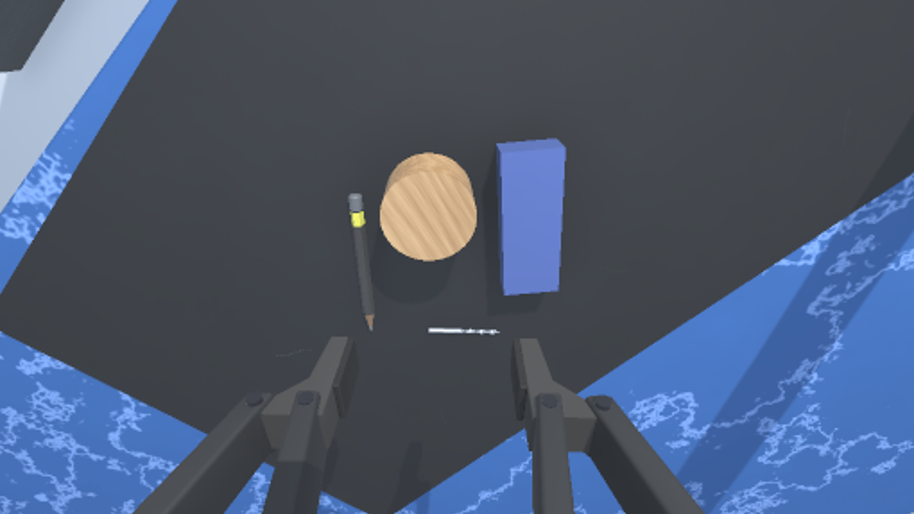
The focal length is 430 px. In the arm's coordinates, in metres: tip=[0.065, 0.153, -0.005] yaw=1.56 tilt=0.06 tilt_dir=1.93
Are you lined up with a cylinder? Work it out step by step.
Cylinder: at (429, 208)
Where the gripper would land: (434, 241)
Error right in the picture ~ -0.002 m
Error up in the picture ~ 0.019 m
Picture right, in the arm's axes = (cos(yaw), sin(yaw)) = (cos(1.56), sin(1.56)) = (0.011, 1.000)
Picture up, in the arm's axes = (-sin(yaw), cos(yaw)) = (-1.000, 0.011)
Move = error right * picture right + error up * picture up = -0.002 * (0.011, 1.000) + 0.019 * (-1.000, 0.011) = (-0.019, -0.002) m
Target = tip + move = (0.065, 0.153) + (-0.019, -0.002) = (0.046, 0.151) m
Distance to move = sqrt((-0.019)**2 + (-0.002)**2) = 0.019 m
Lined up (within 0.02 m)? 0.019 < 0.02, so yes
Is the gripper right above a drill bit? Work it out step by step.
Drill bit: at (457, 330)
Where the gripper would land: (434, 241)
Error right in the picture ~ 0.014 m
Error up in the picture ~ -0.086 m
Picture right, in the arm's axes = (cos(yaw), sin(yaw)) = (cos(1.56), sin(1.56)) = (0.011, 1.000)
Picture up, in the arm's axes = (-sin(yaw), cos(yaw)) = (-1.000, 0.011)
Move = error right * picture right + error up * picture up = 0.014 * (0.011, 1.000) + (-0.086) * (-1.000, 0.011) = (0.086, 0.013) m
Target = tip + move = (0.065, 0.153) + (0.086, 0.013) = (0.151, 0.166) m
Distance to move = sqrt(0.086**2 + 0.013**2) = 0.087 m
Lined up (within 0.02 m)? 0.087 >= 0.02, so no
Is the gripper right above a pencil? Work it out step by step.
Pencil: at (362, 257)
Where the gripper would land: (434, 241)
Error right in the picture ~ -0.045 m
Error up in the picture ~ -0.023 m
Picture right, in the arm's axes = (cos(yaw), sin(yaw)) = (cos(1.56), sin(1.56)) = (0.011, 1.000)
Picture up, in the arm's axes = (-sin(yaw), cos(yaw)) = (-1.000, 0.011)
Move = error right * picture right + error up * picture up = -0.045 * (0.011, 1.000) + (-0.023) * (-1.000, 0.011) = (0.023, -0.045) m
Target = tip + move = (0.065, 0.153) + (0.023, -0.045) = (0.088, 0.108) m
Distance to move = sqrt(0.023**2 + (-0.045)**2) = 0.051 m
Lined up (within 0.02 m)? 0.051 >= 0.02, so no
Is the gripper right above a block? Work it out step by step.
Block: at (529, 214)
Where the gripper would land: (434, 241)
Error right in the picture ~ 0.053 m
Error up in the picture ~ 0.009 m
Picture right, in the arm's axes = (cos(yaw), sin(yaw)) = (cos(1.56), sin(1.56)) = (0.011, 1.000)
Picture up, in the arm's axes = (-sin(yaw), cos(yaw)) = (-1.000, 0.011)
Move = error right * picture right + error up * picture up = 0.053 * (0.011, 1.000) + 0.009 * (-1.000, 0.011) = (-0.008, 0.053) m
Target = tip + move = (0.065, 0.153) + (-0.008, 0.053) = (0.057, 0.206) m
Distance to move = sqrt((-0.008)**2 + 0.053**2) = 0.054 m
Lined up (within 0.02 m)? 0.054 >= 0.02, so no
